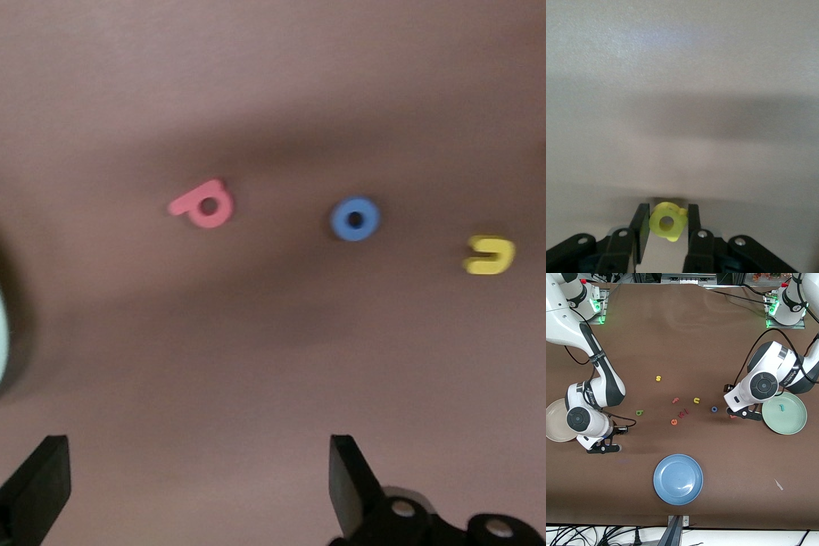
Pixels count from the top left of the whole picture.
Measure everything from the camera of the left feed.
* **forward end effector travel left to the salmon-red looped letter at column 204, row 205:** 97 millimeters
